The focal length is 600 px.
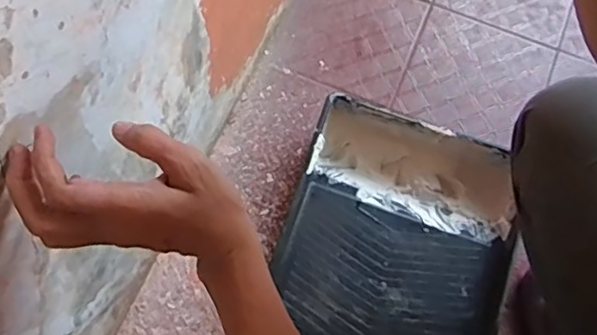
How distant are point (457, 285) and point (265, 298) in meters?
0.455

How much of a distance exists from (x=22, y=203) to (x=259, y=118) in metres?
0.552

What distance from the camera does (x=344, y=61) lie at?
0.904 meters

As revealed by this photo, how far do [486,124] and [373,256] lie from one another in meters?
0.273

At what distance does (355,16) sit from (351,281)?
412mm

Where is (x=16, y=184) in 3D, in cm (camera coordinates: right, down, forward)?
(-15.9, 0.9, 32.9)

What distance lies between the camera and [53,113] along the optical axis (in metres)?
0.371

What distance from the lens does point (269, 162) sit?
2.758 feet

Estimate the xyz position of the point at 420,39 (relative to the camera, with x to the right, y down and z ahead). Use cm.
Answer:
(18.8, -20.0, 92.6)

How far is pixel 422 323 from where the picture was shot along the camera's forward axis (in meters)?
0.757

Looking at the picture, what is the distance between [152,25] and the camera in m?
0.466

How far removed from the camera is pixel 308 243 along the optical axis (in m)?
0.771

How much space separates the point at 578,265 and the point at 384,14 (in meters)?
0.523

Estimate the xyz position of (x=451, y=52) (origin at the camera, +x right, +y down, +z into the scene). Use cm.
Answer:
(23.3, -17.7, 92.0)

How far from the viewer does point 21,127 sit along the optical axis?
341 millimetres

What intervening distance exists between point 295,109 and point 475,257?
31.7 centimetres

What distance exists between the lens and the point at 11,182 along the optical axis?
1.078ft

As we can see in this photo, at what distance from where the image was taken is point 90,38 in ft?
1.226
